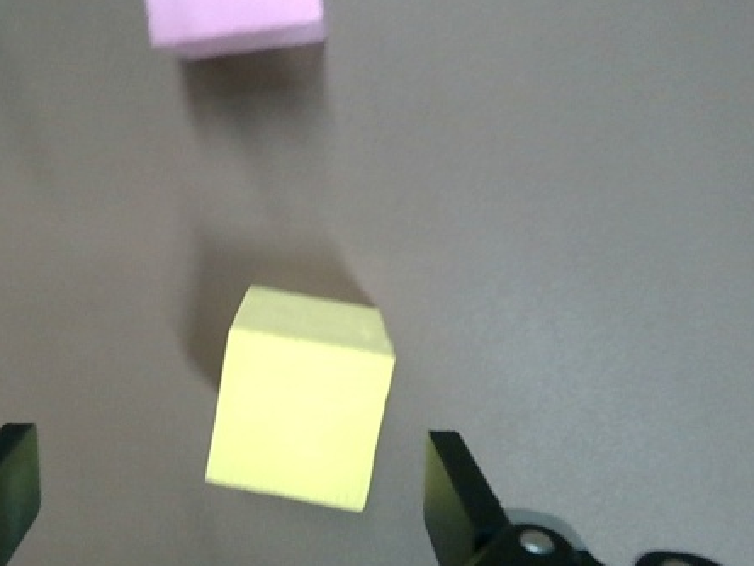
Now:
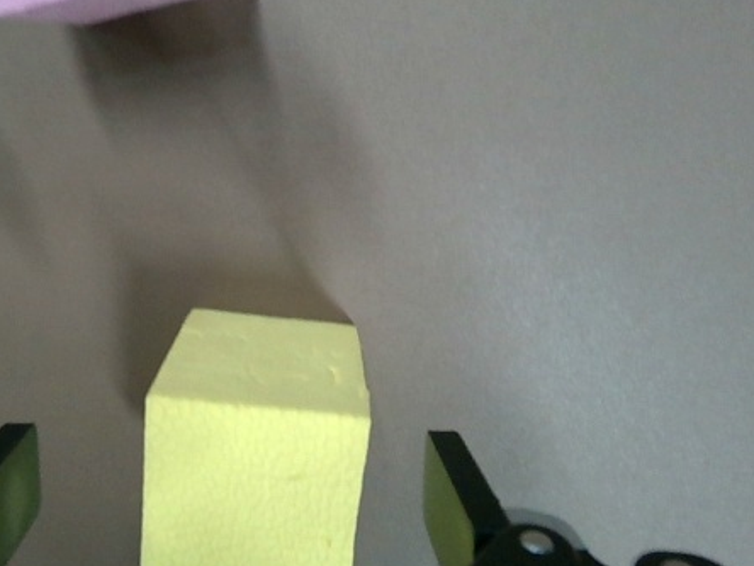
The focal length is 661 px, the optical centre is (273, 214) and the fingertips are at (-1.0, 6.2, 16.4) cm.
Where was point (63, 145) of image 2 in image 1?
[162, 151]
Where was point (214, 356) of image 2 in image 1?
[273, 314]
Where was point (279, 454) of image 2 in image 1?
[324, 381]
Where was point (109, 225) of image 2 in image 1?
[192, 217]
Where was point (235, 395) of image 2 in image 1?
[294, 335]
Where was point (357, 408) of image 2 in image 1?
[384, 351]
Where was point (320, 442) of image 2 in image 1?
[355, 374]
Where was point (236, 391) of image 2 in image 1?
[294, 333]
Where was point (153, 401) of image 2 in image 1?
[235, 332]
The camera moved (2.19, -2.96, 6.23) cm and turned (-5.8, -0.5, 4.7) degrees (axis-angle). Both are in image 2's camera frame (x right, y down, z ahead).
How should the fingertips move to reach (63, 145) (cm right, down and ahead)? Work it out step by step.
Match in image 1: (162, 151)
Lens distortion: small
Without the rotation = (162, 151) rotated by (5.8, 0.5, -4.7) degrees = (159, 92)
Shift in x = 159 − 63 = 96 px
Pixels from centre = 159 − 273 = -114 px
Depth = (focal length × move right − pixels from centre × move ahead) ÷ shift = (661 × 2.19 − (-114) × 6.23) ÷ 96 = (1447.59 − (-710.22)) ÷ 96 = 2157.81 ÷ 96 = 22.5 cm
Right of the camera = (x − centre x) × depth ÷ focal length = (63 − 273) × 22.5 ÷ 661 = -7.1 cm
Down from the camera = (y − centre y) × depth ÷ focal length = (145 − 214) × 22.5 ÷ 661 = -2.3 cm
Offset = (right, down, depth) − fingertips = (-7.1, -2.3, 22.5) − (-1.0, 6.2, 16.4) = (-6.1, -8.5, 6.1) cm
Between the fingers? no
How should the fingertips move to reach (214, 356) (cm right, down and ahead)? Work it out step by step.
Match in image 1: (273, 314)
Lens distortion: small
Without the rotation = (273, 314) rotated by (5.8, 0.5, -4.7) degrees = (284, 246)
Shift in y = 246 − 356 = -110 px
Pixels from centre = 246 − 214 = 32 px
Depth = (focal length × move down − pixels from centre × move ahead) ÷ shift = (661 × (-2.96) − 32 × 6.23) ÷ (-110) = (-1956.56 − 199.36) ÷ (-110) = -2155.92 ÷ (-110) = 19.6 cm
Right of the camera = (x − centre x) × depth ÷ focal length = (214 − 273) × 19.6 ÷ 661 = -1.7 cm
Down from the camera = (y − centre y) × depth ÷ focal length = (356 − 214) × 19.6 ÷ 661 = 4.2 cm
Offset = (right, down, depth) − fingertips = (-1.7, 4.2, 19.6) − (-1.0, 6.2, 16.4) = (-0.7, -2.0, 3.2) cm
Between the fingers? no
